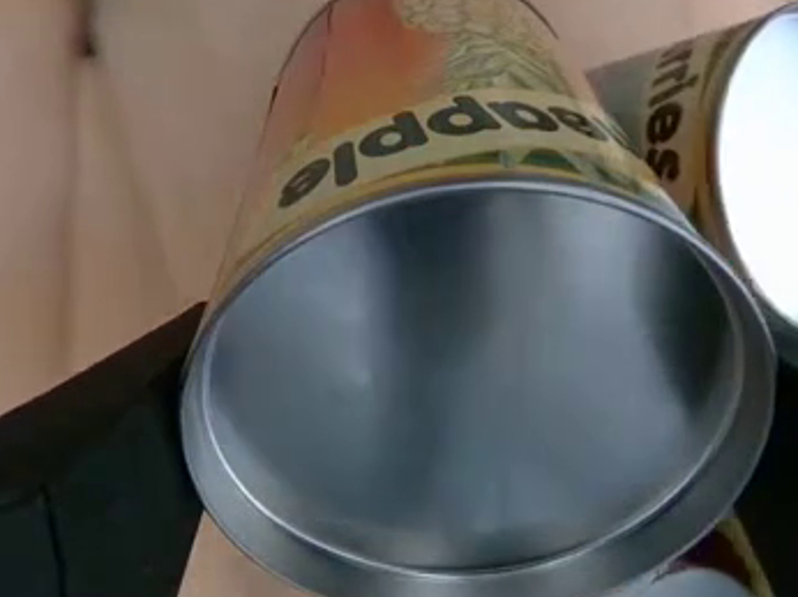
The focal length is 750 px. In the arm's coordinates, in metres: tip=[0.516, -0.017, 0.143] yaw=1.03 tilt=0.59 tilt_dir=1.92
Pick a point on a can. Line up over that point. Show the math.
Can: at (778, 114)
Where the gripper would land: (467, 326)
Error right in the picture ≈ 0.081 m
Error up in the picture ≈ 0.040 m
Picture right, in the arm's axes = (cos(yaw), sin(yaw)) = (cos(1.03), sin(1.03)) = (0.515, 0.857)
Picture up, in the arm's axes = (-sin(yaw), cos(yaw)) = (-0.857, 0.515)
Move = error right * picture right + error up * picture up = 0.081 * (0.515, 0.857) + 0.040 * (-0.857, 0.515) = (0.007, 0.090) m
Target = tip + move = (0.516, -0.017) + (0.007, 0.090) = (0.523, 0.073) m
Length of the move = sqrt(0.007^2 + 0.090^2) = 0.090 m
Lined up before moving (within 0.02 m)? 0.090 >= 0.02, so no
